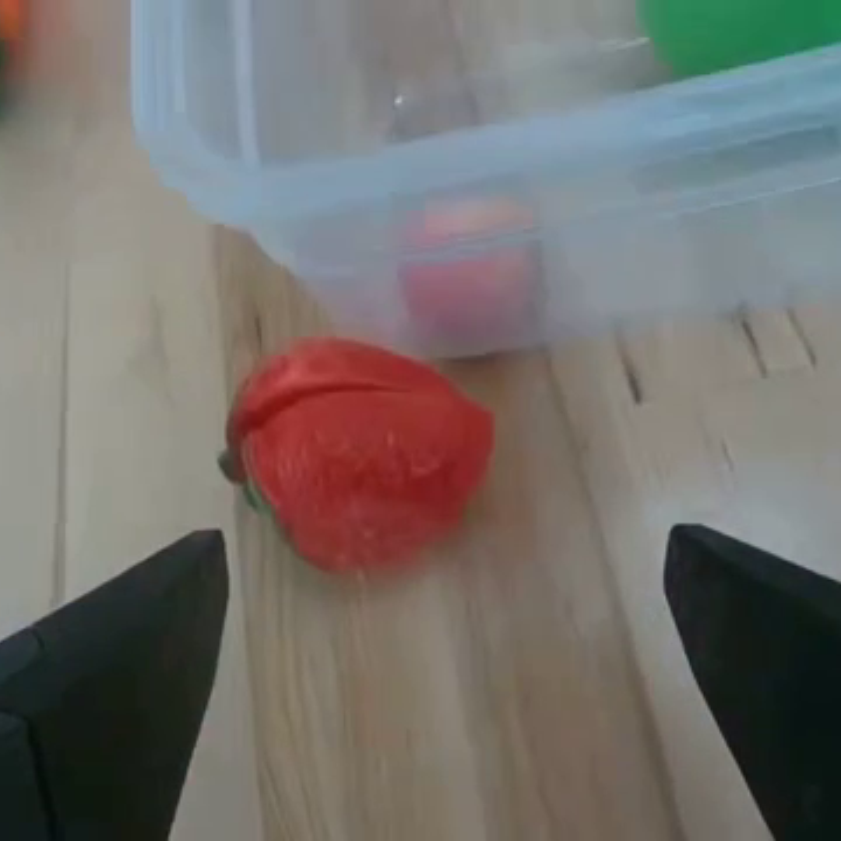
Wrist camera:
**Can you estimate how wide the red toy fruit actually is? A rough figure will do. Answer in a sentence.**
The span of the red toy fruit from edge to edge is 5 cm.

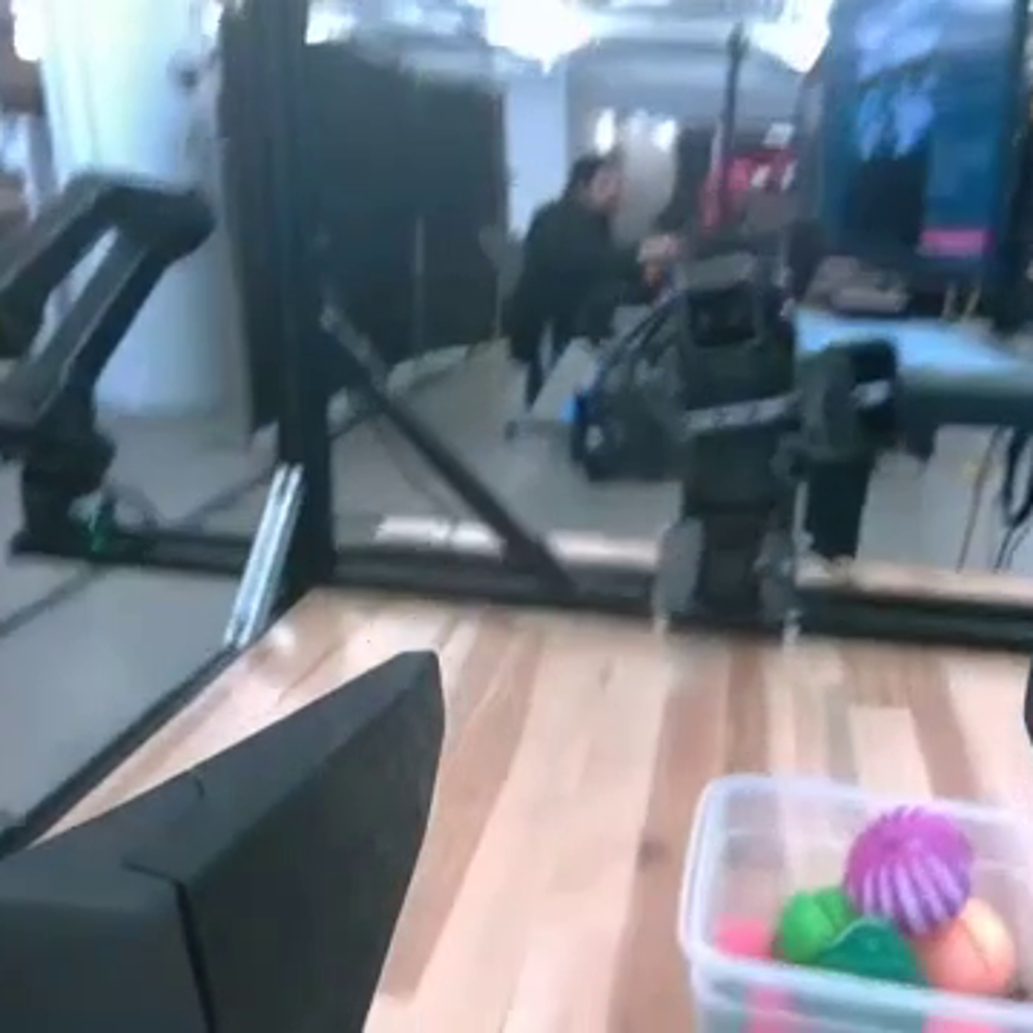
**Can you estimate how wide the spiky purple ball actually is? A rough figure will do. Answer in a sentence.**
The span of the spiky purple ball from edge to edge is 6 cm.

